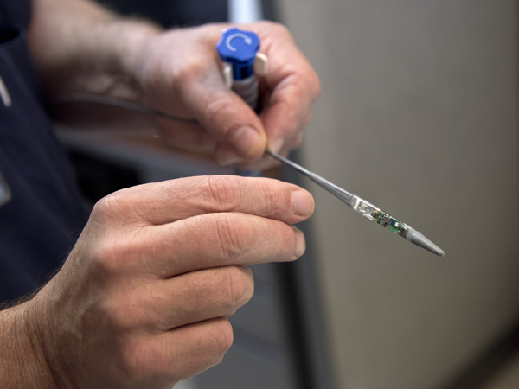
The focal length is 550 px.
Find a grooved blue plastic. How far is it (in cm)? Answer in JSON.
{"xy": [239, 51], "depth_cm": 25.3}
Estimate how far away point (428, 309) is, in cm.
37.8
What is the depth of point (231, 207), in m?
0.206
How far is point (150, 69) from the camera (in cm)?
32.0
